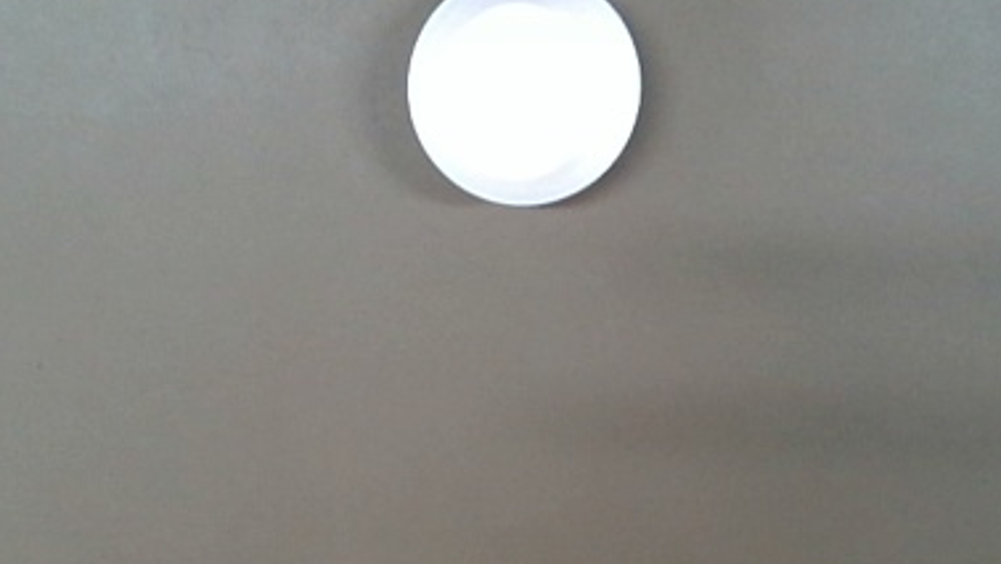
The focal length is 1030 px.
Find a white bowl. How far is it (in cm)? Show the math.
Pixel: (525, 64)
Opposite edges: (440, 170), (607, 4)
Size in pixels = √((607 - 440)² + (170 - 4)²) = 235 px
Actual size ≈ 12.3 cm
Depth = focal length · actual size / size in pixels = 1030 · 12.3 / 235 = 53.9 cm
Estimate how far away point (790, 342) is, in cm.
59.8
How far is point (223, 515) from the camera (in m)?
0.625
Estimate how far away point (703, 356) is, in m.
0.600
